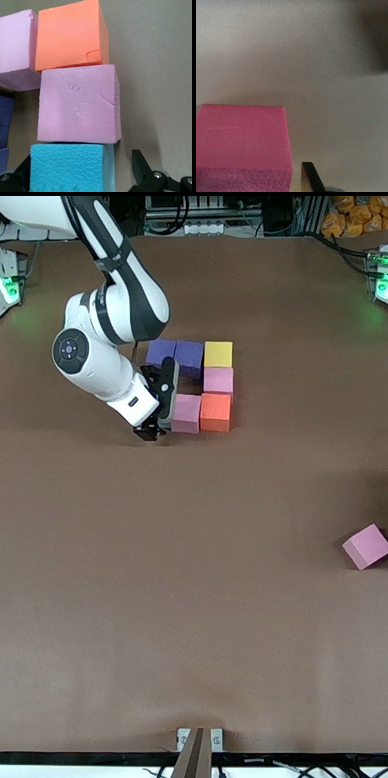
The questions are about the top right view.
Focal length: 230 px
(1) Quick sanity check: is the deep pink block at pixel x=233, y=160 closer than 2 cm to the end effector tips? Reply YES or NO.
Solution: NO.
